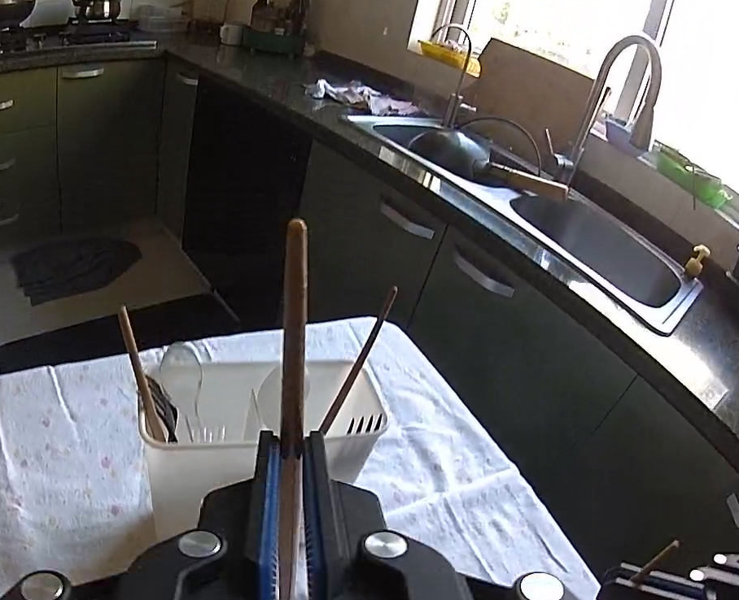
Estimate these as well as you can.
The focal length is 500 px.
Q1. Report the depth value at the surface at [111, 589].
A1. Approximately 6.2 cm.

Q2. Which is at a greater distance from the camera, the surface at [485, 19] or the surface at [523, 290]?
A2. The surface at [485, 19].

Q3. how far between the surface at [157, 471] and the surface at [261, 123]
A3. Approximately 110.0 cm.

